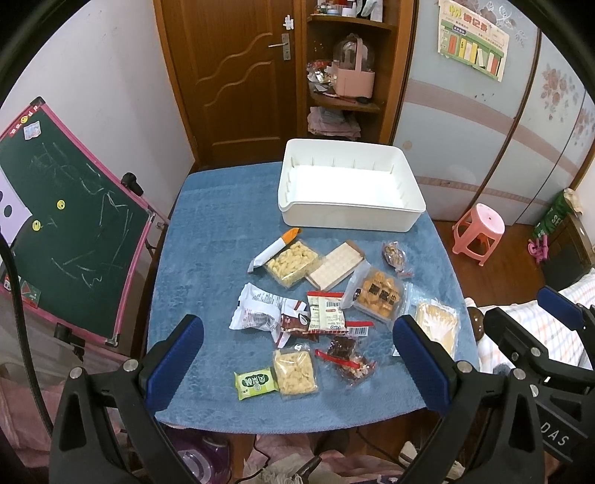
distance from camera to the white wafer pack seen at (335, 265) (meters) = 0.479
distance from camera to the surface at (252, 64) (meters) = 1.103
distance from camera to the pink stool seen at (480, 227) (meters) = 1.079
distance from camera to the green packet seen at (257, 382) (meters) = 0.325
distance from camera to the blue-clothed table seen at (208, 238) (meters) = 0.555
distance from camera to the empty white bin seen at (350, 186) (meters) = 0.638
